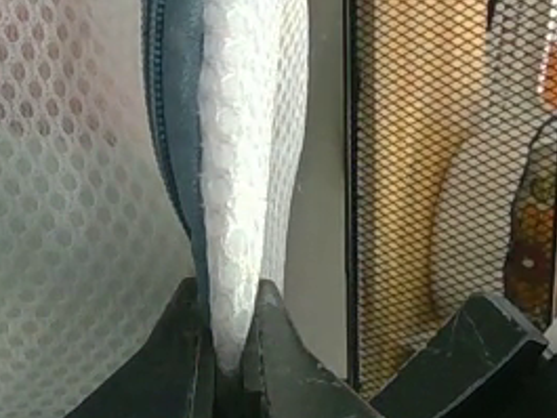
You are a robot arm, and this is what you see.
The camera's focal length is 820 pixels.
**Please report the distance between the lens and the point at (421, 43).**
34.4 centimetres

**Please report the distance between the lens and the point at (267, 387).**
9.3 centimetres

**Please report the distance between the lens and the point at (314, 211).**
67.8 centimetres

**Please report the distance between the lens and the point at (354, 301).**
39.0 centimetres

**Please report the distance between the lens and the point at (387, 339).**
41.2 centimetres

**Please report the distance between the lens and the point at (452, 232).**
43.1 centimetres

